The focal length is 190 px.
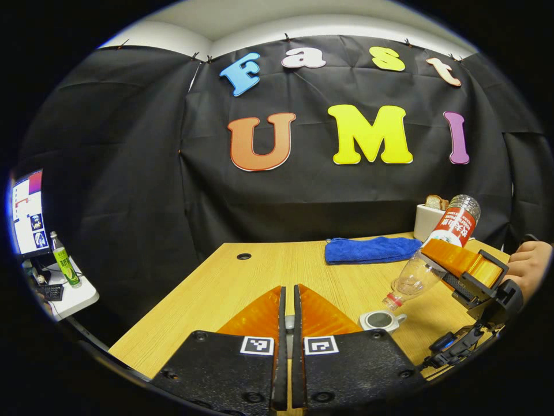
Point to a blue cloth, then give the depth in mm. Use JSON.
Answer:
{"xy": [371, 250], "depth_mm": 508}

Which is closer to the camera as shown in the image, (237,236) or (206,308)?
(206,308)

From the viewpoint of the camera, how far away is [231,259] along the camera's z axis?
1.940ft

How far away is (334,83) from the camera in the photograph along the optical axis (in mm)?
606

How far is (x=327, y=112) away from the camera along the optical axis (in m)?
0.637

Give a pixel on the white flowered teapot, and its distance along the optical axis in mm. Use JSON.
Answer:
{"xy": [380, 319], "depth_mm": 198}

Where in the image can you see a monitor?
(28, 211)

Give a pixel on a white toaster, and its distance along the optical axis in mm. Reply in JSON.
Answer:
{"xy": [425, 222], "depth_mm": 517}

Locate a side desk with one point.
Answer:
(71, 294)

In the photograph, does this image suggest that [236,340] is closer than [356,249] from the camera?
Yes

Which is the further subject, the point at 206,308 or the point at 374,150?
the point at 374,150

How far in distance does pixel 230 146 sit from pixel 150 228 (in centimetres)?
52.2

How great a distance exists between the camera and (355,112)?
1.982 ft

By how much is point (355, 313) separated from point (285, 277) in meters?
0.224

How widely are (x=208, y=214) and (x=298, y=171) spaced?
455 millimetres

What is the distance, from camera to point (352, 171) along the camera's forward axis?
64.4 cm

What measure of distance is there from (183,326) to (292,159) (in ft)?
2.265

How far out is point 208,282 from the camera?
43.6 cm

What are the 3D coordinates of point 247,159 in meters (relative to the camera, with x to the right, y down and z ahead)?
(-0.123, -0.228, 0.733)

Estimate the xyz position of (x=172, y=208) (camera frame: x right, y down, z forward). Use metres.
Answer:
(-0.466, 0.000, 0.726)

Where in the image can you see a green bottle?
[63,260]

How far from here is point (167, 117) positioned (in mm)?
669

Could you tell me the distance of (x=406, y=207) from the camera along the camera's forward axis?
0.607 meters
